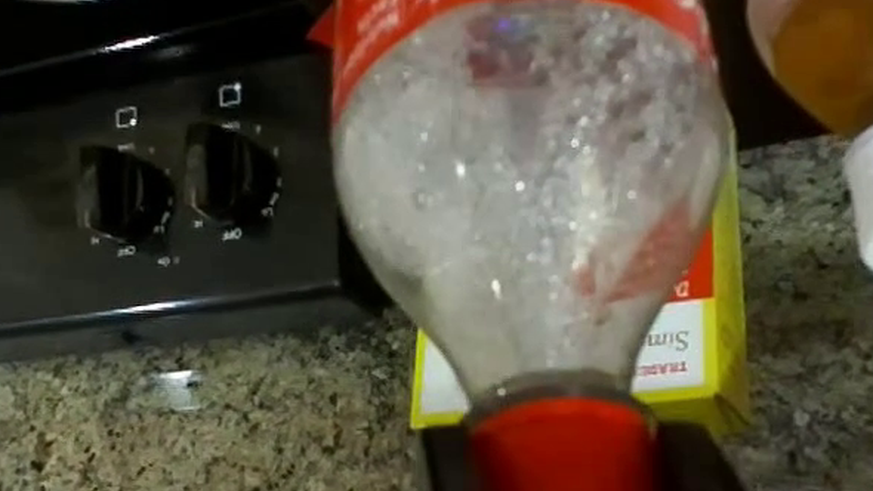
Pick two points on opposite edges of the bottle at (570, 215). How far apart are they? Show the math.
Actual span ≈ 6.1 cm
Edges: (345, 215), (708, 215)
Span in pixels = 708 − 345 = 363 px
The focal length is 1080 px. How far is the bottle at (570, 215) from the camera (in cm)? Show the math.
Distance = focal length × actual span / span in pixels = 1080 × 6.1 / 363 = 18.1 cm
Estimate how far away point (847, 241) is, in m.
0.56
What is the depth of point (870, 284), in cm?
55.0
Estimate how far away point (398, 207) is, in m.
0.18
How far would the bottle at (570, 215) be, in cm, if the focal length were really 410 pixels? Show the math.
Distance = focal length × actual span / span in pixels = 410 × 6.1 / 363 = 6.9 cm
